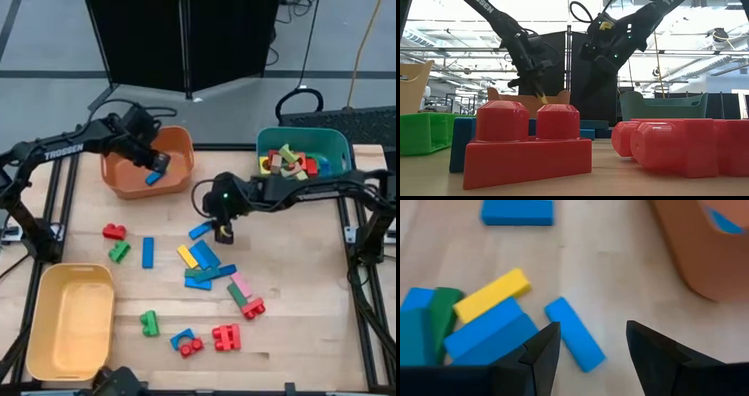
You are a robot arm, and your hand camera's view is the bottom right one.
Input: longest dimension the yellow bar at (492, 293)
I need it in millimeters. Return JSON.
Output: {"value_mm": 77}
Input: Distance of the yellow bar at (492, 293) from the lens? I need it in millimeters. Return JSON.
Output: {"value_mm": 181}
